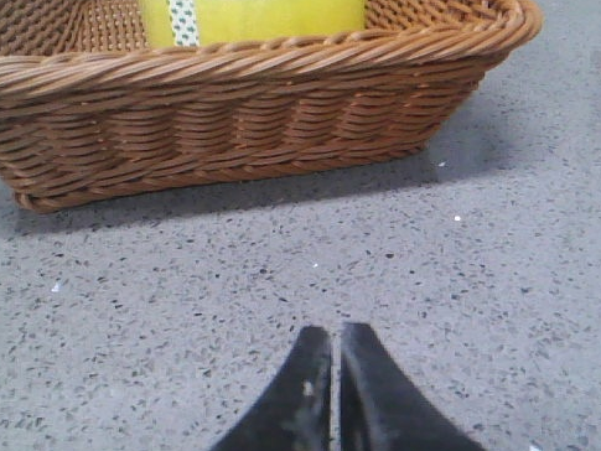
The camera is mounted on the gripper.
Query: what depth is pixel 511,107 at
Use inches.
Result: 12.3in
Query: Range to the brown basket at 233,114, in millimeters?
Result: 220mm
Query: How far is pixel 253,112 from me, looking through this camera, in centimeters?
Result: 22.0cm
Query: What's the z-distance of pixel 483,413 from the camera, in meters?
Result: 0.160m
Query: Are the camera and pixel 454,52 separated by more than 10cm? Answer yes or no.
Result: yes
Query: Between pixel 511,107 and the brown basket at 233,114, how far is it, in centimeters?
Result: 16.4cm
